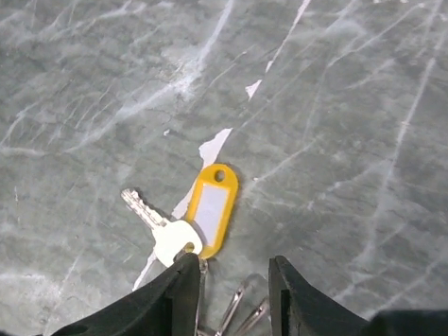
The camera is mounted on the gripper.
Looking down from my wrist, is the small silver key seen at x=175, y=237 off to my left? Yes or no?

Yes

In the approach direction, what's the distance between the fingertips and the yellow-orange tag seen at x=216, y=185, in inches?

2 inches along the approach axis.

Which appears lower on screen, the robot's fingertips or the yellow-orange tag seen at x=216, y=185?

In the photo, the robot's fingertips appear lower than the yellow-orange tag seen at x=216, y=185.

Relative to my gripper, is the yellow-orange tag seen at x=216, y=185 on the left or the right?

Left for the yellow-orange tag seen at x=216, y=185.

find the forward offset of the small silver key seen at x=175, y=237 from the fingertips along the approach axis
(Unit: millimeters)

31 millimeters ahead.

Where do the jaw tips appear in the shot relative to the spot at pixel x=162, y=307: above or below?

The jaw tips appear above the spot at pixel x=162, y=307 in the shot.

